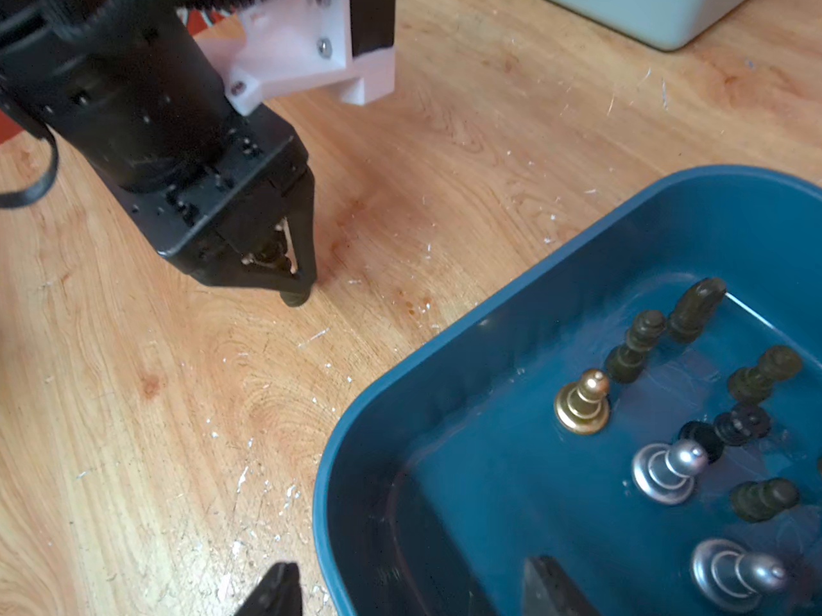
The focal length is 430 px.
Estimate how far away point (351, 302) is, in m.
0.28
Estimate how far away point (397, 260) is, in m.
0.29
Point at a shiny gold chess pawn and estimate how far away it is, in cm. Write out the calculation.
Pixel: (581, 405)
Edges: (555, 401), (608, 402)
Apparent size = √((608 − 555)² + (402 − 401)²) = 53 px
Physical size ≈ 2.5 cm
Distance = focal length × physical size ÷ apparent size = 430 × 2.5 ÷ 53 = 20.3 cm
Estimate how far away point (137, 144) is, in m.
0.14
